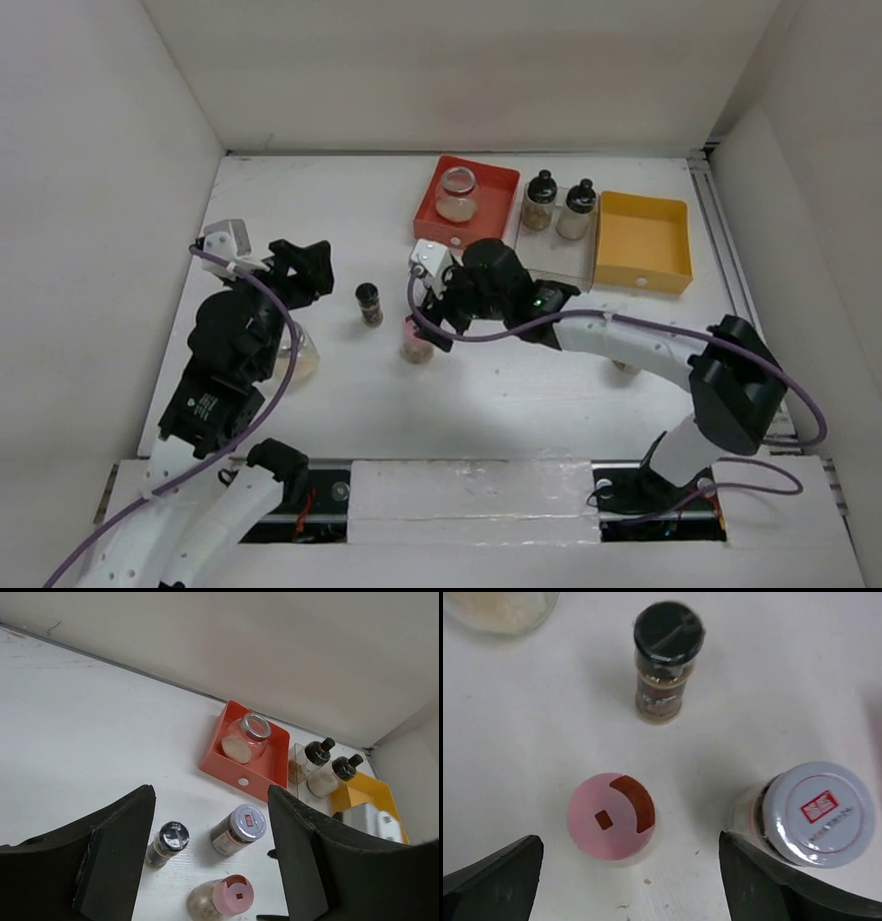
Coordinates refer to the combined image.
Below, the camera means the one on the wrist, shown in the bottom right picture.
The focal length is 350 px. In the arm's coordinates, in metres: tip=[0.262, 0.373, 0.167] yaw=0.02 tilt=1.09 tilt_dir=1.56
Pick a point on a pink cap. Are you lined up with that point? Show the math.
Pink cap: at (610, 816)
Spot straight below the gripper: (629, 845)
Error right in the image ≈ -0.010 m
Error up in the image ≈ 0.015 m
Image right, in the arm's axes = (cos(yaw), sin(yaw)) = (cos(0.02), sin(0.02)) = (1.000, 0.020)
Image up, in the arm's axes = (-sin(yaw), cos(yaw)) = (-0.020, 1.000)
Move = error right · image right + error up · image up = -0.010 · (1.000, 0.020) + 0.015 · (-0.020, 1.000) = (-0.010, 0.015) m
Target = tip + move = (0.262, 0.373) + (-0.010, 0.015) = (0.252, 0.388) m
Length of the move = √((-0.010)² + 0.015²) = 0.018 m
Lined up (within 0.02 m)? 0.018 < 0.02, so yes
